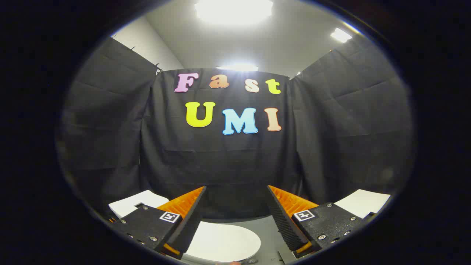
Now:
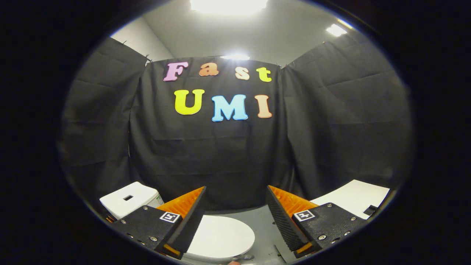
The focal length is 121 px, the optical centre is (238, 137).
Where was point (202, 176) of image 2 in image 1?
[212, 186]
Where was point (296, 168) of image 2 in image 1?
[304, 180]
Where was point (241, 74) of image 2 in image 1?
[251, 87]
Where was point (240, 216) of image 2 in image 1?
[247, 224]
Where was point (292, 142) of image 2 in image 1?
[301, 155]
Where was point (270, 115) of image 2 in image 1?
[279, 128]
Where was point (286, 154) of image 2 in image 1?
[294, 166]
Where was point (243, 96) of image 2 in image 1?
[253, 110]
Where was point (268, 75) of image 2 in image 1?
[277, 87]
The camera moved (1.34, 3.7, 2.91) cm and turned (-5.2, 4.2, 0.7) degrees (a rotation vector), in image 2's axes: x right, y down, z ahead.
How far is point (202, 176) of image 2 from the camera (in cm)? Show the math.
In image 1: (212, 186)
Lens distortion: too large to triangulate
Depth ≈ 108.2 cm
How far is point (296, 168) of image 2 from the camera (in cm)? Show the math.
In image 1: (304, 180)
Lens distortion: too large to triangulate
Depth ≈ 107.1 cm
